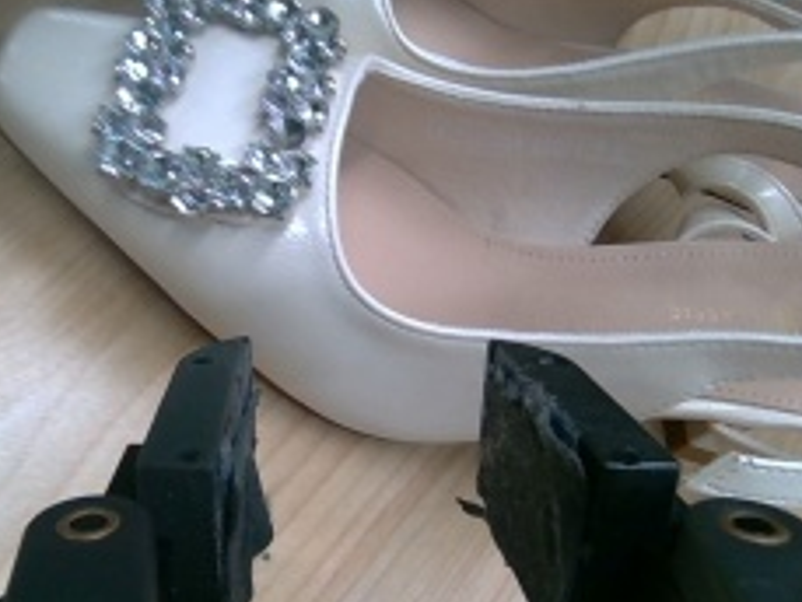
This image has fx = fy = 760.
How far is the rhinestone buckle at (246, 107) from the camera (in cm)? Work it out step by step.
Actual size ≈ 3.9 cm
Opposite edges: (116, 74), (320, 127)
Apparent size = sqrt((320 - 116)^2 + (127 - 74)^2) = 211 px
Depth = focal length * actual size / apparent size = 760 * 3.9 / 211 = 14.0 cm
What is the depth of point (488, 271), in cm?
18.9
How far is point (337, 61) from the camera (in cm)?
15.4
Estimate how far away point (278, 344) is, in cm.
15.5
